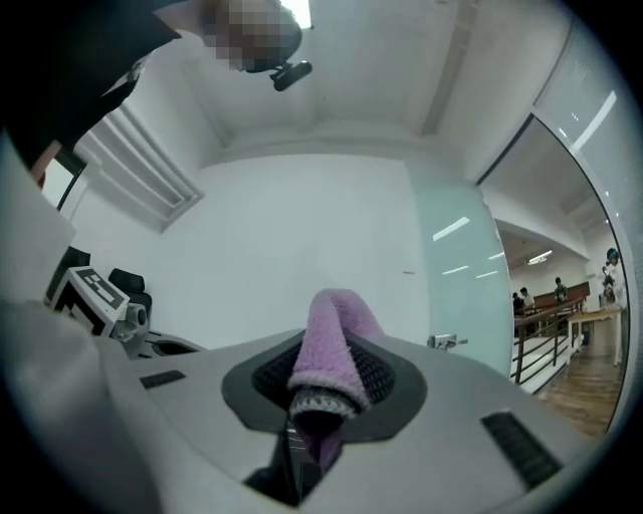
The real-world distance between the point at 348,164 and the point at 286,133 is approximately 1.126m.
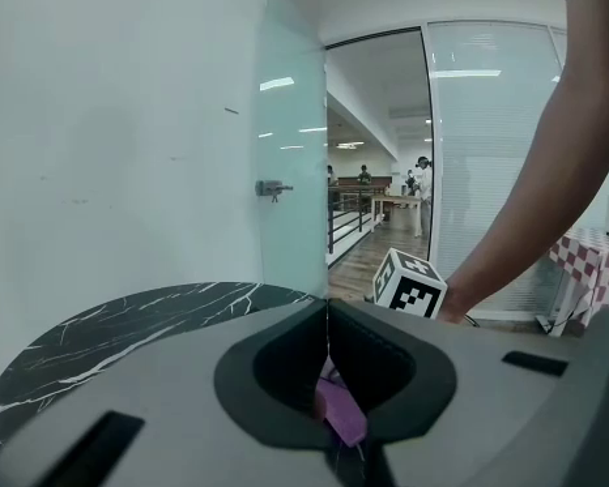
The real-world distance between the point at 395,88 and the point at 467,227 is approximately 2.290m.
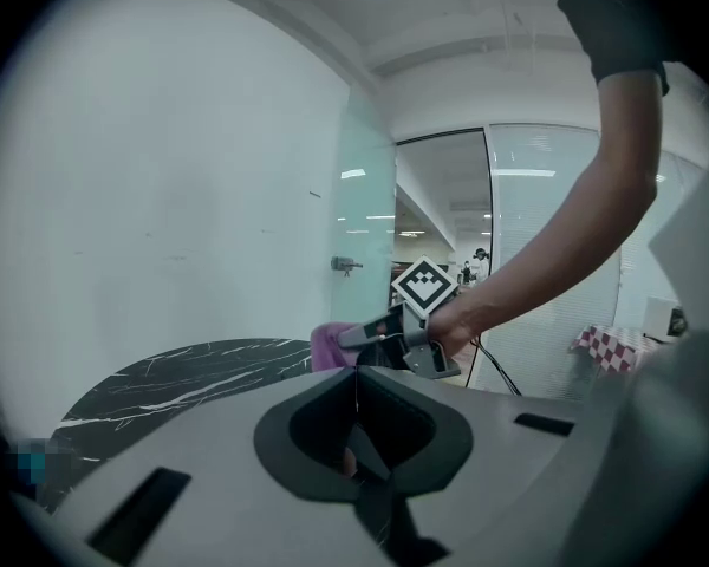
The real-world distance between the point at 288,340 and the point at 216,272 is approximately 0.416m.
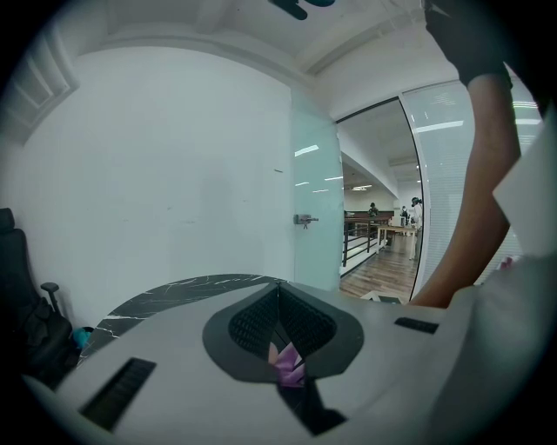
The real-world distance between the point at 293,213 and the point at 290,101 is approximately 1.128m.
